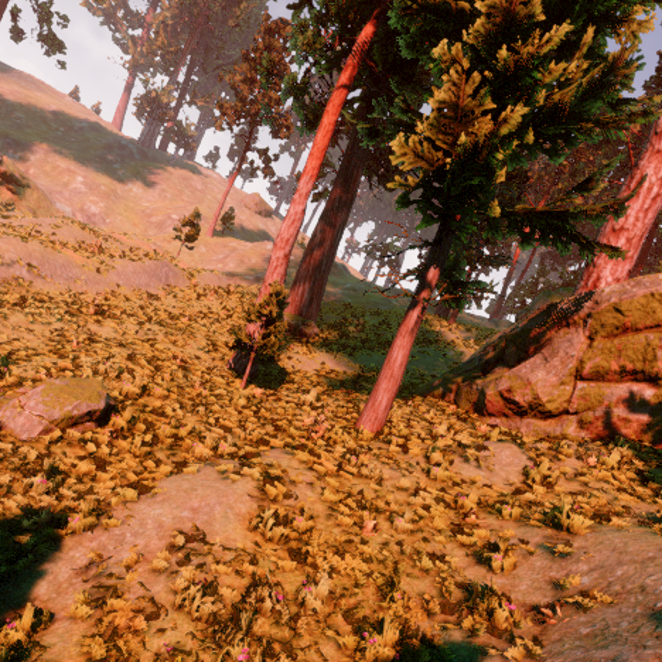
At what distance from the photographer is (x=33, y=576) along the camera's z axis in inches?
231

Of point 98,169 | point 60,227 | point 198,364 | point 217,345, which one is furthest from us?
point 98,169

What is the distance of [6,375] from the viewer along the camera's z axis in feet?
34.3

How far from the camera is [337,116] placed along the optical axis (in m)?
17.6

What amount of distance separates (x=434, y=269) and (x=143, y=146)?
7615 centimetres

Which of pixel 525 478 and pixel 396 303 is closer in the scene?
pixel 525 478

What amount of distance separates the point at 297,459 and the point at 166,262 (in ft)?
67.6

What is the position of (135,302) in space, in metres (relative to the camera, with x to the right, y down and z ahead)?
(-9.15, -1.26, 21.59)

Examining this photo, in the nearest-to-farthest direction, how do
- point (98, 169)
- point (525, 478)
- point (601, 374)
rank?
point (525, 478) < point (601, 374) < point (98, 169)

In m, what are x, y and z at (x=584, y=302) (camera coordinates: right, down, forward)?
(7.85, -0.84, 13.98)

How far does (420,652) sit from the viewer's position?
473 cm

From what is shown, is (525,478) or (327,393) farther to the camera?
(327,393)

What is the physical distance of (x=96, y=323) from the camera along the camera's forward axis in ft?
53.9

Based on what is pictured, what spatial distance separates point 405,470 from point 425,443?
8.45ft

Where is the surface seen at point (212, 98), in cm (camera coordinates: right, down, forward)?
(-2052, -4011, 8378)

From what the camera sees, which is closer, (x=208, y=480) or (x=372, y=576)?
(x=372, y=576)

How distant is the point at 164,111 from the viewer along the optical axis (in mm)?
76578

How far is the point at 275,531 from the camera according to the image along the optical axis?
6.50 m

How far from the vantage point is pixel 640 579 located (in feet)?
16.8

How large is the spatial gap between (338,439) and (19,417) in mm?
6545

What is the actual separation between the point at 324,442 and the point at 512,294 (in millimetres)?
60925

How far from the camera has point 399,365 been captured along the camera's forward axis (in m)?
12.5

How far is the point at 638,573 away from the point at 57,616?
23.5 ft
